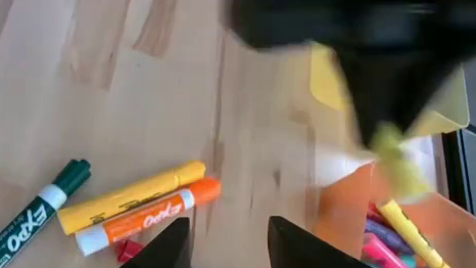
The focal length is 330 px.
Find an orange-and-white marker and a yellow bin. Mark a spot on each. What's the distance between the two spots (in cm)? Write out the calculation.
Orange-and-white marker: at (128, 224), depth ≈ 24.0 cm
Yellow bin: at (434, 120), depth ≈ 36.2 cm
Gap across the image ≈ 32.4 cm
Depth gap = 36.2 - 24.0 = 12.2 cm
Straight-line distance = sqrt(gap across the image^2 + depth gap^2) = sqrt(32.4^2 + 12.2^2) = 34.6 cm
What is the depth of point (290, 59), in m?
0.378
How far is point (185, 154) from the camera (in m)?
0.292
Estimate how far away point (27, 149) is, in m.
0.239
